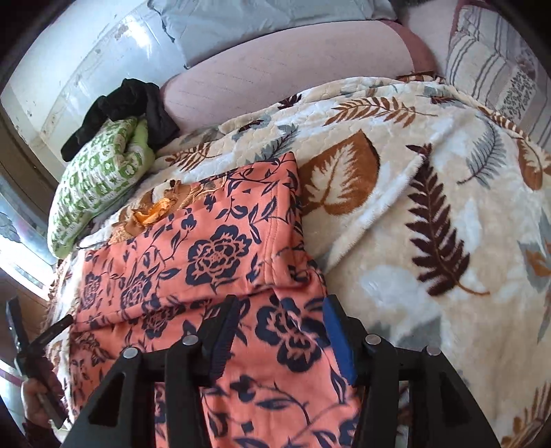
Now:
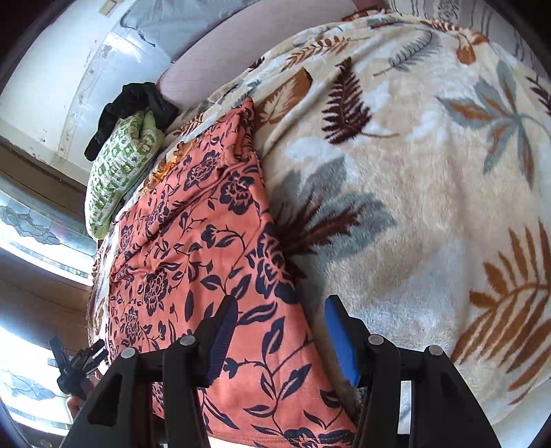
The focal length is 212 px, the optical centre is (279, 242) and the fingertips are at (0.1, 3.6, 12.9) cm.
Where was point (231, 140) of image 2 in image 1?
[282, 239]
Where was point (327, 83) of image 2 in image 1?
[409, 177]
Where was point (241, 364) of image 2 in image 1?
out of view
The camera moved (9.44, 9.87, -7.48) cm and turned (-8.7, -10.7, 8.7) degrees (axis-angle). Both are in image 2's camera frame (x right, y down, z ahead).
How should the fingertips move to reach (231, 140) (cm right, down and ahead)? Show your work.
Match in image 1: (282, 239)
Lens distortion: significant, but it mostly cancels in the depth
Without the rotation = (282, 239) rotated by (8.7, 10.7, -8.7) degrees = (319, 203)
Shift in x = 319 − 231 = 88 px
Pixels from centre = 319 − 279 = 40 px
Depth = (focal length × move right − pixels from centre × move ahead) ÷ shift = (212 × 9.44 − 40 × (-7.48)) ÷ 88 = (2001.28 − (-299.2)) ÷ 88 = 2300.48 ÷ 88 = 26.1 cm
Right of the camera ≈ -6.6 cm
Down from the camera ≈ -14.0 cm
From the fingertips = (right, down, depth) − fingertips = (-6.6, -14.0, 26.1) − (0.1, 3.6, 12.9) = (-6.7, -17.6, 13.2) cm
If I closed now, would that point be between the fingertips? no
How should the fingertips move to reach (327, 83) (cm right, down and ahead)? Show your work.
Match in image 1: (409, 177)
Lens distortion: too large to triangulate
Depth by eye ≈ 21.4 cm
Right of the camera ≈ 6.3 cm
Down from the camera ≈ -20.9 cm
From the fingertips = (right, down, depth) − fingertips = (6.3, -20.9, 21.4) − (0.1, 3.6, 12.9) = (6.2, -24.5, 8.5) cm
If I closed now, would that point be between the fingertips? no
